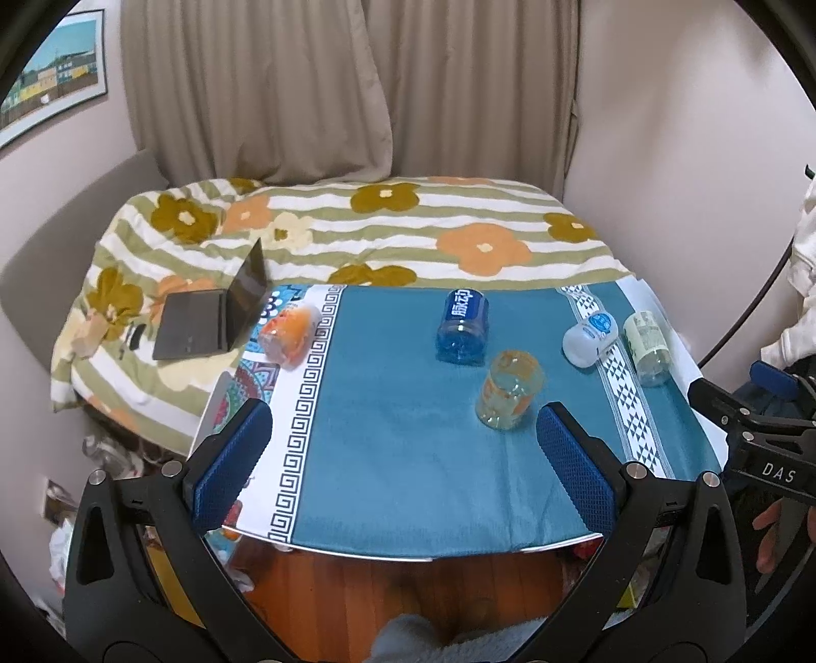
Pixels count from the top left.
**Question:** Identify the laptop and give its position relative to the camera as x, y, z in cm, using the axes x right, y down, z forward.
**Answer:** (-51.1, 1.7, 73.5)

